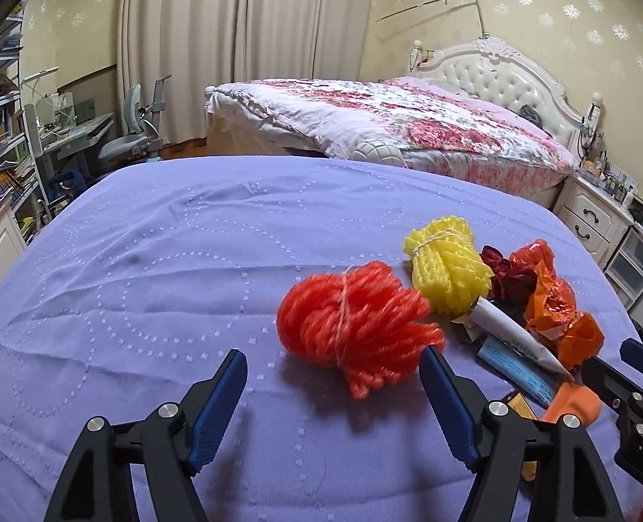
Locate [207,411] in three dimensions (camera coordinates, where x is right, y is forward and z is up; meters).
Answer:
(-0.035, 0.071, -0.045)

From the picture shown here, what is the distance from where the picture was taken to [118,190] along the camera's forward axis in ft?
1.006

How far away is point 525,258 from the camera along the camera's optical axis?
0.590ft

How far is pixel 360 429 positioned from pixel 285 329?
2.43 inches

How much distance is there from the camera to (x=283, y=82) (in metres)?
1.361

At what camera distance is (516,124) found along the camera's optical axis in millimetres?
1256

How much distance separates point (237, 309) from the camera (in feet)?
0.554

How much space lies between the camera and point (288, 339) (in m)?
0.124

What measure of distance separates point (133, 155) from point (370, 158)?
6.071 ft

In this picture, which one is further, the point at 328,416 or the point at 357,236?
the point at 357,236

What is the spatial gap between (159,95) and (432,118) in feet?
6.289

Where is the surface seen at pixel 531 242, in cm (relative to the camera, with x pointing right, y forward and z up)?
(24.4, 26.0, 2.7)

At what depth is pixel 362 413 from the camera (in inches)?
4.83

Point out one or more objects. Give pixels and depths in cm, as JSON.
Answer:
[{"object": "purple-covered table", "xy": [146, 271], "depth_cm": 18.9}]

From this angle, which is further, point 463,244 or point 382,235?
point 382,235

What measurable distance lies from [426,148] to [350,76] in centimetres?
280.7

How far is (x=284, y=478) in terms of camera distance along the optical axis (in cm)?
9.6

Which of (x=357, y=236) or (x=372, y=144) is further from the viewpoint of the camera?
(x=372, y=144)
